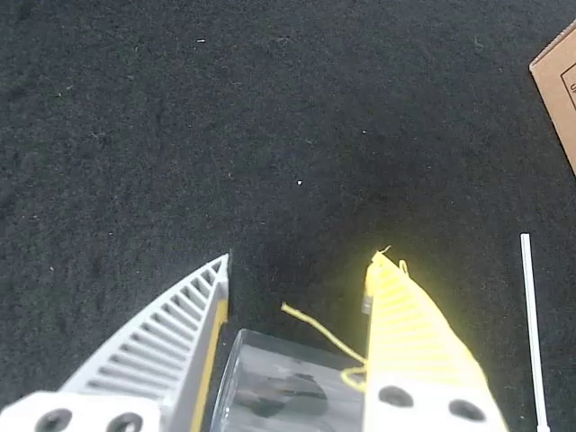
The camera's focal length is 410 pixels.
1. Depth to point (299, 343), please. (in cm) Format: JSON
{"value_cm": 18}
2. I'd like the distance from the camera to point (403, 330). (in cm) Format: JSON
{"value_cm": 10}
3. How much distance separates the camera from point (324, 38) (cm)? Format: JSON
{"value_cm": 25}
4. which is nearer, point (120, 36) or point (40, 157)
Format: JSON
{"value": "point (40, 157)"}
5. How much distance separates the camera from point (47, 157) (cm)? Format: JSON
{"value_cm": 20}
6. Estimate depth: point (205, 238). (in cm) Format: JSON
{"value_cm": 19}
